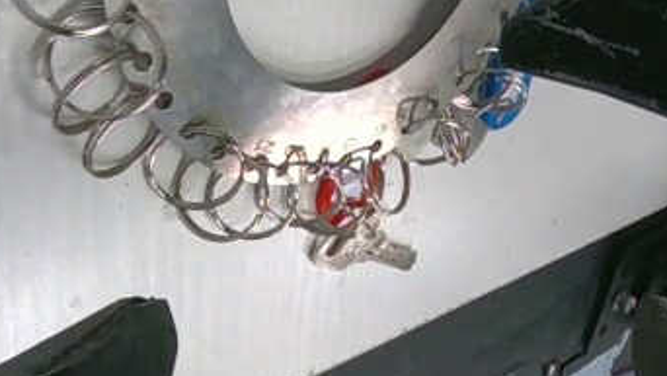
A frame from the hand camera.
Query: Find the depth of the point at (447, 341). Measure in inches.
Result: I'd say 13.6 inches.
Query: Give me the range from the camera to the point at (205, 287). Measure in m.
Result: That's 0.233 meters.
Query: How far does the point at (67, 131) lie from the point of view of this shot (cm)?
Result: Maybe 18.2 centimeters.
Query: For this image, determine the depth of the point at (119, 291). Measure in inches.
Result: That's 8.4 inches.
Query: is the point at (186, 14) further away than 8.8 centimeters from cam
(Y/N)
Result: Y
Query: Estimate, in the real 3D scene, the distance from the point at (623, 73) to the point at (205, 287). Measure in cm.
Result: Looks like 12.3 centimeters.
